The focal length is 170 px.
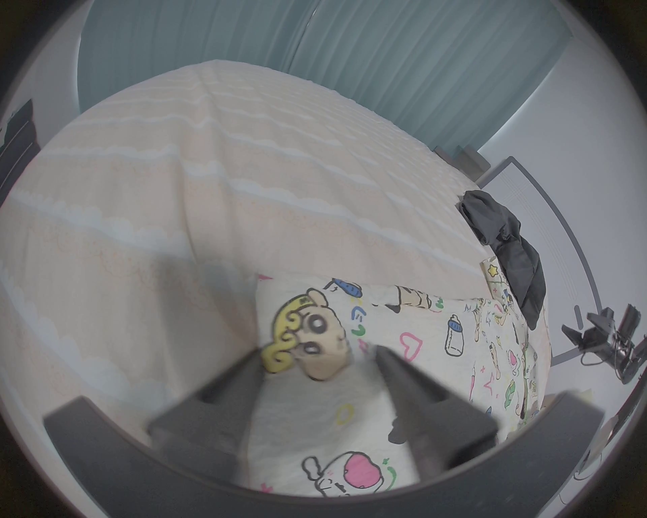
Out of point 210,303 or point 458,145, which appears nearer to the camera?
point 210,303

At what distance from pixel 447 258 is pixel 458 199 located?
15.84 inches

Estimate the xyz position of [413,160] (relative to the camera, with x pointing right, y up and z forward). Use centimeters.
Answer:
(26.1, 28.4, 43.0)

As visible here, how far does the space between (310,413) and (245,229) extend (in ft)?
0.36

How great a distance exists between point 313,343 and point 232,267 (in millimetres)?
59

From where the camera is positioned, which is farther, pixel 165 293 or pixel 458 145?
pixel 458 145

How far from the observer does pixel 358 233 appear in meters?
0.15

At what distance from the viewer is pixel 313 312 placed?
8.7 centimetres

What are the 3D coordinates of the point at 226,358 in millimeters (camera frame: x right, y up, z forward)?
(-45, -46, 68)

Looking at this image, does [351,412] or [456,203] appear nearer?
[351,412]

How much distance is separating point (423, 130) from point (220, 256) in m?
1.63

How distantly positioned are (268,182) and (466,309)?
23.0cm

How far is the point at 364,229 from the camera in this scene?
0.16 metres

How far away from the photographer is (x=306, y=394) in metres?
0.07

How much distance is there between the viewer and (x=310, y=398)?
7.0 cm

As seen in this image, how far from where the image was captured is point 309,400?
69 millimetres

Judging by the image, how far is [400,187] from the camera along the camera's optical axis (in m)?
0.26

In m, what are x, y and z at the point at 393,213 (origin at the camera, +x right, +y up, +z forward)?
(0.083, 0.053, 0.197)

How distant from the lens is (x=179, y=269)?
7.6 centimetres

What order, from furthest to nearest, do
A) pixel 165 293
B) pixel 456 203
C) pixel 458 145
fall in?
pixel 458 145, pixel 456 203, pixel 165 293

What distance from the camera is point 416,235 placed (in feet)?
0.65

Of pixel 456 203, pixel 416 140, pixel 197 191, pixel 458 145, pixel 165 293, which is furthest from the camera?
pixel 458 145
